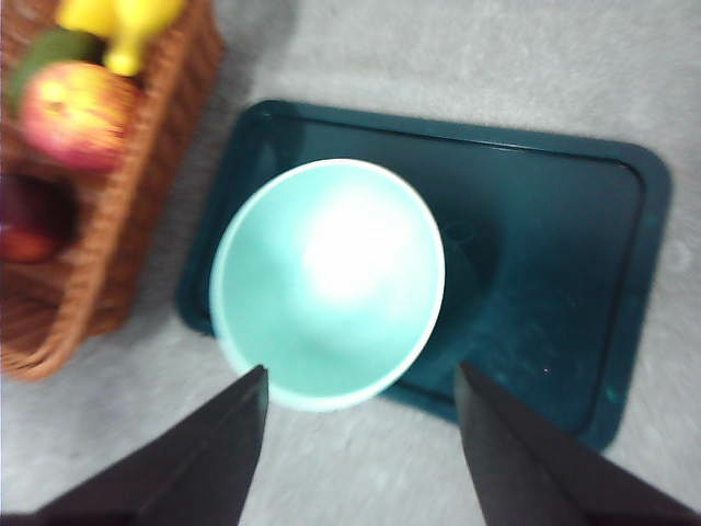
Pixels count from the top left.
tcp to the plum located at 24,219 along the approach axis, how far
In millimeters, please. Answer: 207 millimeters.
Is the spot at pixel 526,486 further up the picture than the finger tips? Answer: No.
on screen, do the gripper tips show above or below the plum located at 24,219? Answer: Below.
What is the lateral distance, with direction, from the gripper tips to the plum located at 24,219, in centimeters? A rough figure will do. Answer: Left by 22 centimeters.
